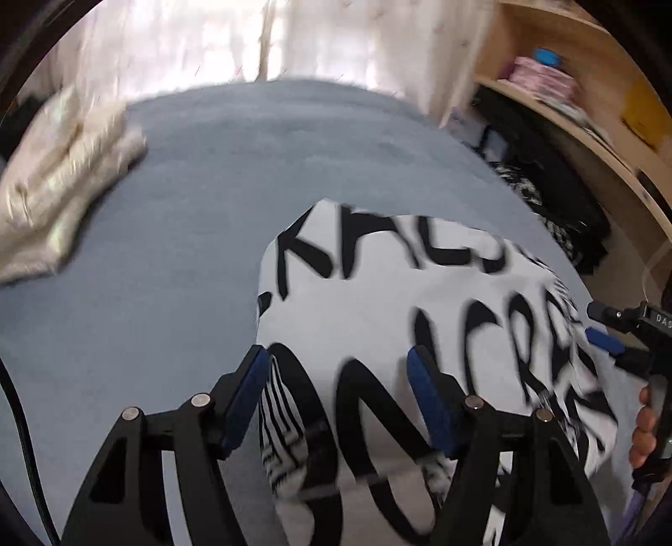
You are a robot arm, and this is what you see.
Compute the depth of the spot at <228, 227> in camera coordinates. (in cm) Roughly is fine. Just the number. 27
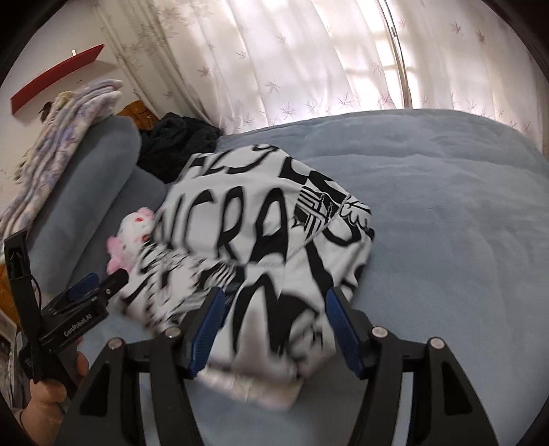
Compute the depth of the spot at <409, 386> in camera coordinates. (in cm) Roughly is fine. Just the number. 17
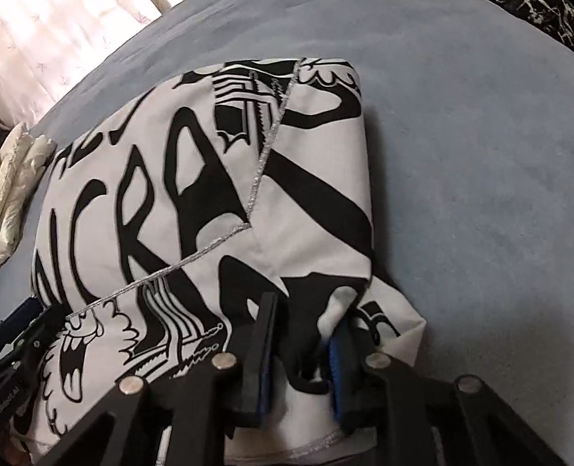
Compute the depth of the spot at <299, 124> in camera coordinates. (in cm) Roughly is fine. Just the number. 16
